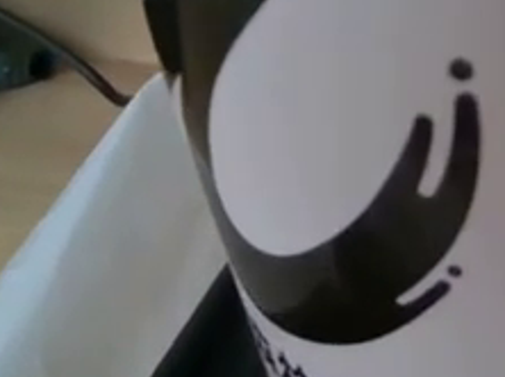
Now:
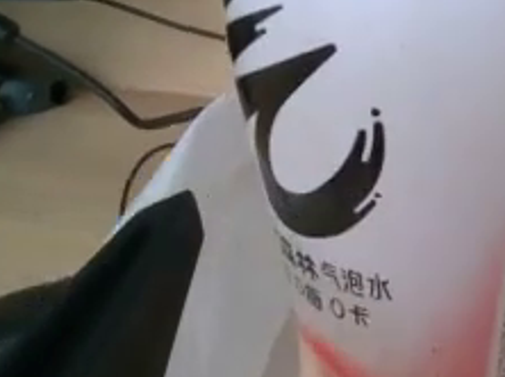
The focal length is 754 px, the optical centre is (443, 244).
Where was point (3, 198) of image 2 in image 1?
out of view
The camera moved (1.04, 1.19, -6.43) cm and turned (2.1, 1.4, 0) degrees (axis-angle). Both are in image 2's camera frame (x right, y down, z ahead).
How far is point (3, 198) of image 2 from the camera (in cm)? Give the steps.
Same point in image 1: out of view, so can't triangulate
Estimated depth ≈ 39.0 cm
